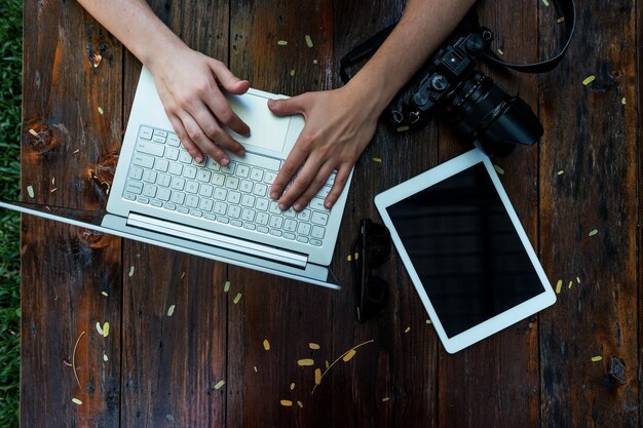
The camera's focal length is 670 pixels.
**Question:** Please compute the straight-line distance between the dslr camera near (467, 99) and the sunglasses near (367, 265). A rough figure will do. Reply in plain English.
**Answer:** My estimate is 0.25 m.

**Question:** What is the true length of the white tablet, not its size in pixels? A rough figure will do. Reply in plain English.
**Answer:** I make the white tablet about 0.24 m.

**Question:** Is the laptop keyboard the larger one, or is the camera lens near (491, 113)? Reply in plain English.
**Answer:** Going with the laptop keyboard.

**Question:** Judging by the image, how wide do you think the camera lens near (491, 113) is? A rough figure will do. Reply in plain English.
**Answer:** 0.07 m or so.

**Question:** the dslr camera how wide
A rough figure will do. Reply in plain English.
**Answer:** Maybe 0.13 m.

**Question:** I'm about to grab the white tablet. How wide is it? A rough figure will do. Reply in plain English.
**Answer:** Maybe 0.16 m.

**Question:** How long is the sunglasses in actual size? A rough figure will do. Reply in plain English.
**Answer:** Roughly 0.13 m.

